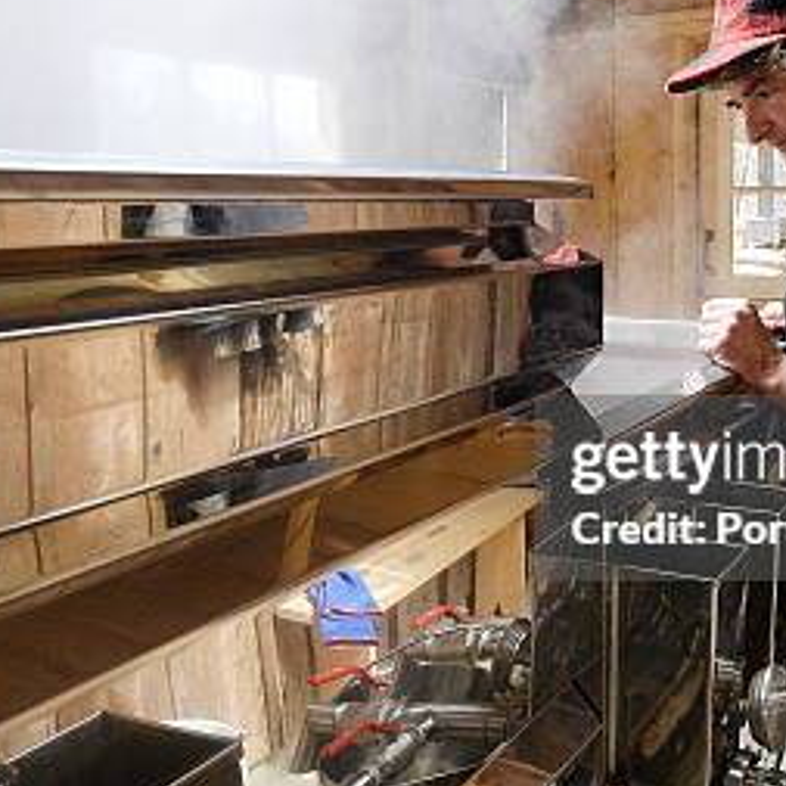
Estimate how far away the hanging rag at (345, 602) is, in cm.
85.6
